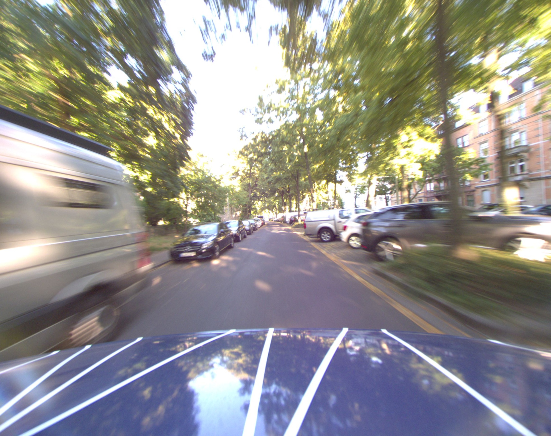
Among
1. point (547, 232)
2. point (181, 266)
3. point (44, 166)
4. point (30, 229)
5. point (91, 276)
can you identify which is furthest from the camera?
point (181, 266)

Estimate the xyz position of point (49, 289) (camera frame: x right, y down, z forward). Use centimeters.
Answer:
(-223, 71, 213)

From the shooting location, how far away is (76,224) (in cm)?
255

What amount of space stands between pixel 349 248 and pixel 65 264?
945cm

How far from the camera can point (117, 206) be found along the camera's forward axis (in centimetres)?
326

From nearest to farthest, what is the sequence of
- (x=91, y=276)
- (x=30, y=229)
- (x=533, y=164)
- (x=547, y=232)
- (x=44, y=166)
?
(x=30, y=229) < (x=44, y=166) < (x=91, y=276) < (x=547, y=232) < (x=533, y=164)

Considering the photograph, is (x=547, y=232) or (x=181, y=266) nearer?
(x=547, y=232)

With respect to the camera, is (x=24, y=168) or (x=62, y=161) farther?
(x=62, y=161)

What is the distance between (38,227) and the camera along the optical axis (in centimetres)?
215

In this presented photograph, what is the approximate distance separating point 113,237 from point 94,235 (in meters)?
0.32

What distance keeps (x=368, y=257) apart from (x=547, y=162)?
3799 centimetres

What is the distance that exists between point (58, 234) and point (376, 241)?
652cm

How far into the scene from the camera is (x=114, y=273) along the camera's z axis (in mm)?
2951

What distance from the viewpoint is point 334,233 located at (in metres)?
11.7

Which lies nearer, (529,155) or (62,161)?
(62,161)

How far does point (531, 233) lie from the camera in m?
4.83

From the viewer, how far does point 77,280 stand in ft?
8.03

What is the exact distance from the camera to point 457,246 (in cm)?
373

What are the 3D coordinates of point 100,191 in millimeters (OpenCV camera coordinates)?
(-2433, -371, 3003)

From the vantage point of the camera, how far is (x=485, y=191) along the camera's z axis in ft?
119

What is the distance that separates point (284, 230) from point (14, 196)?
22.0 metres

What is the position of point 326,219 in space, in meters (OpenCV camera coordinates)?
(2.76, 0.10, 11.97)

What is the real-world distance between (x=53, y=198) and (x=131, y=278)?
1.52 meters
